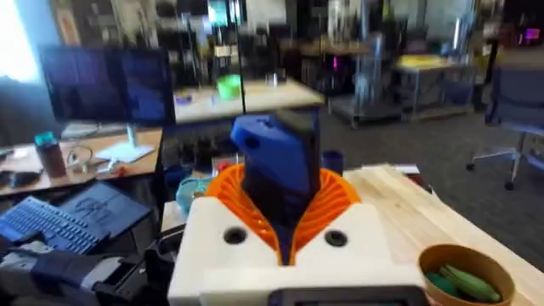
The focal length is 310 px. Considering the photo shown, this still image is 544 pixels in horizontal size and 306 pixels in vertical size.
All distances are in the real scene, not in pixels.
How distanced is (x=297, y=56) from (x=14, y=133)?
3.67 meters

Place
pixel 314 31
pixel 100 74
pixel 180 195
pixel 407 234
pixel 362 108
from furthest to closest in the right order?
pixel 314 31 > pixel 362 108 > pixel 100 74 > pixel 180 195 > pixel 407 234

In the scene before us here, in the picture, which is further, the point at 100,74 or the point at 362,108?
the point at 362,108

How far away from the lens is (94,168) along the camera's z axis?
57.71 inches

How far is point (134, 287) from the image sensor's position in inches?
15.41

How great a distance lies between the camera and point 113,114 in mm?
1523

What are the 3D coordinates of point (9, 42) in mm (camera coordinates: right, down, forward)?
(-2154, -861, 2511)

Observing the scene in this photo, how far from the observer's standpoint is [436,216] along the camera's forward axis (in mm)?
844

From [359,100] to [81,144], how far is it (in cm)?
348.6

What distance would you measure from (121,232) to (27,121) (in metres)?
2.66

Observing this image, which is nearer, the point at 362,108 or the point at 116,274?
the point at 116,274

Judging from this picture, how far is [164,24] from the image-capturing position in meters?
4.14

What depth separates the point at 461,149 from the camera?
3232 mm

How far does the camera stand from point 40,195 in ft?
4.41

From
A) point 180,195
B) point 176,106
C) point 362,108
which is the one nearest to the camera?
point 180,195

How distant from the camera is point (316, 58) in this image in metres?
4.88

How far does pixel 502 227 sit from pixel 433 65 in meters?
2.50

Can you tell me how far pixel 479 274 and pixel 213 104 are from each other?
216.8 cm

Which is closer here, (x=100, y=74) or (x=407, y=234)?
(x=407, y=234)

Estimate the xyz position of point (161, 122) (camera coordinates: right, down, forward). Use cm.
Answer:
(-55.6, -12.4, 150.5)

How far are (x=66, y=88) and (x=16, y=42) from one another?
159.1 centimetres

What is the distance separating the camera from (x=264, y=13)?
4.61 m

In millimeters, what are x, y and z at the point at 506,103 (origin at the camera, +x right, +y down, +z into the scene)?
(1832, -359, 2469)
